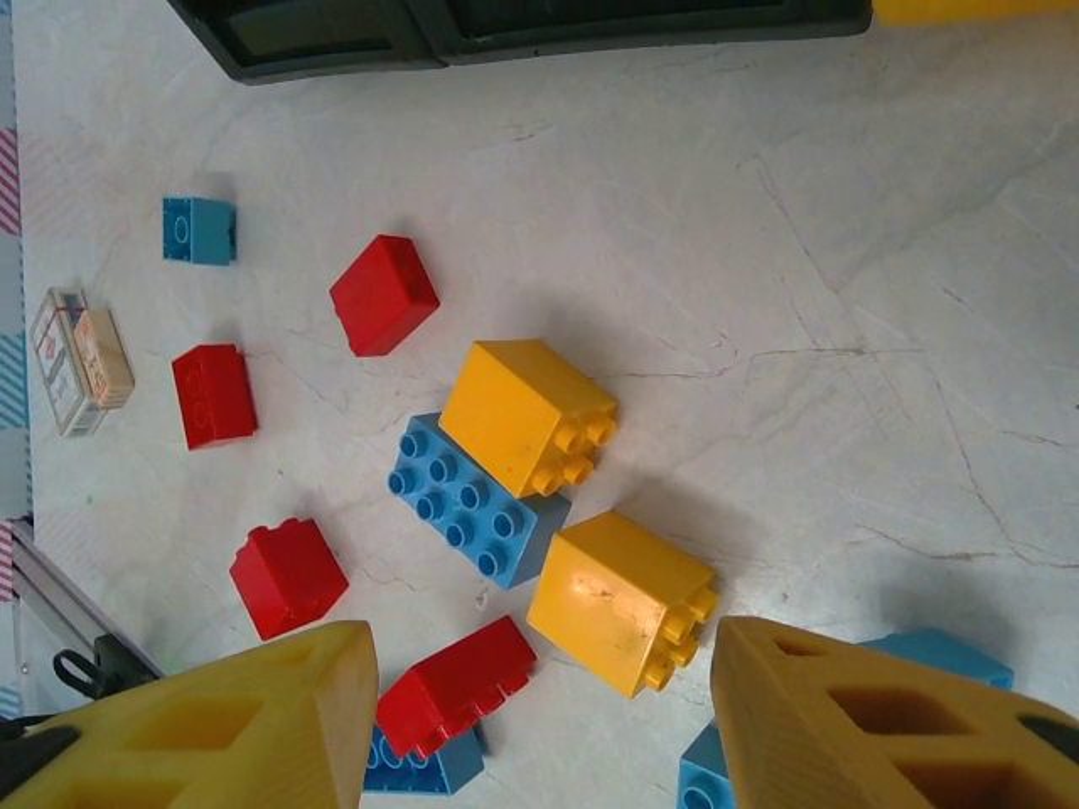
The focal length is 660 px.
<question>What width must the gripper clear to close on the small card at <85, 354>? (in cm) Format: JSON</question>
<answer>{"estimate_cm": 3.1}</answer>
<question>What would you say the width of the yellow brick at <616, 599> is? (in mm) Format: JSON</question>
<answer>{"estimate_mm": 51}</answer>
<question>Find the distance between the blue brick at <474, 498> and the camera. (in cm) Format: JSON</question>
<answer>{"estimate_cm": 22.3}</answer>
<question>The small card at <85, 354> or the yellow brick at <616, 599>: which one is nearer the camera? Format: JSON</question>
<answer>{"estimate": "yellow brick"}</answer>
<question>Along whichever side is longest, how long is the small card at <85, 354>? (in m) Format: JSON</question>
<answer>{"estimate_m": 0.067}</answer>
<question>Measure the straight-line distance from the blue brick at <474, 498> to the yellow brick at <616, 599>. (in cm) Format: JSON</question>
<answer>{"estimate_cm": 6.5}</answer>
